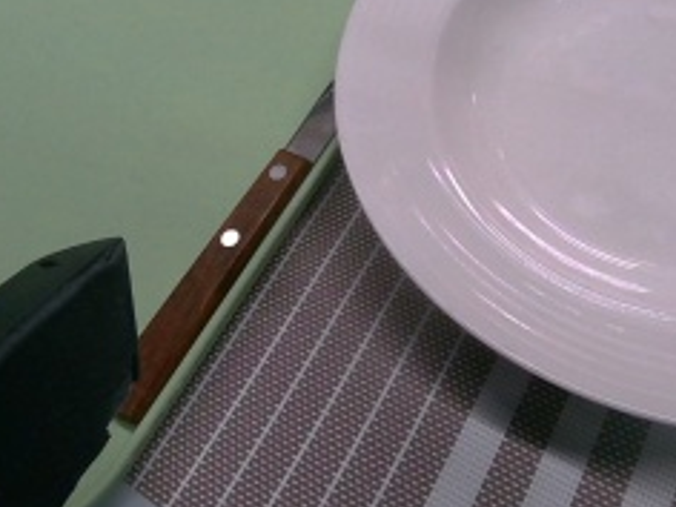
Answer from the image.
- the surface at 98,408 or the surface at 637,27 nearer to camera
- The surface at 98,408
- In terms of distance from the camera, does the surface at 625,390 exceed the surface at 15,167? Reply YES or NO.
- NO
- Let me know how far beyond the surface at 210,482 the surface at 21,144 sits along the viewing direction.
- 63 mm
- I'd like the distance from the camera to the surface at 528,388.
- 180 mm
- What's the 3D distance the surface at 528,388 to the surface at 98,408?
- 131 mm
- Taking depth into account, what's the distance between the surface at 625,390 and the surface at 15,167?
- 226 mm
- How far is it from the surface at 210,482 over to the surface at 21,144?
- 153 mm
